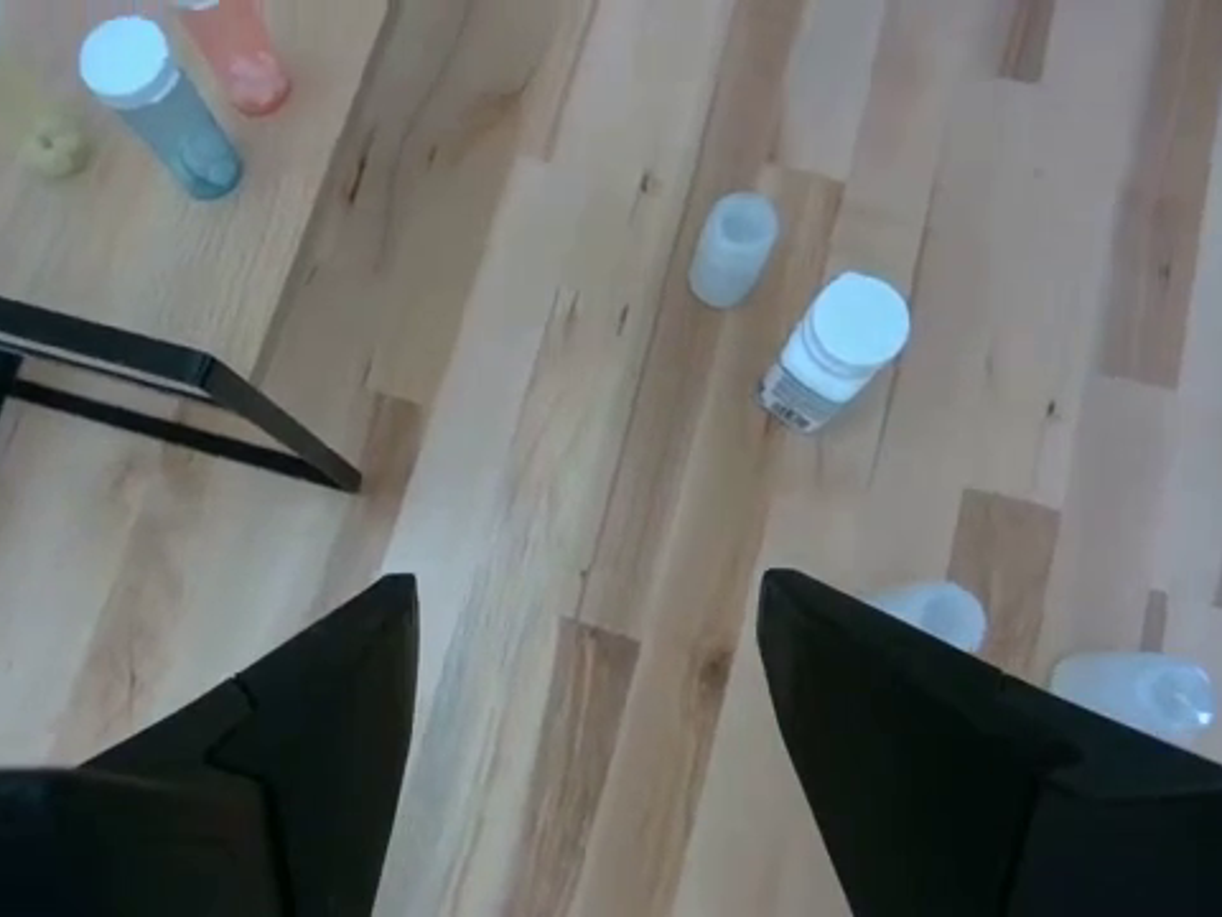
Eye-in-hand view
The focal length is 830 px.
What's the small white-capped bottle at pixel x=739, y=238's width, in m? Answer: 0.034 meters
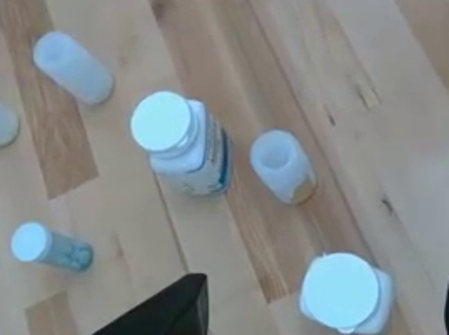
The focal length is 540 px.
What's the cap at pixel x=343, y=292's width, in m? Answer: 0.040 meters
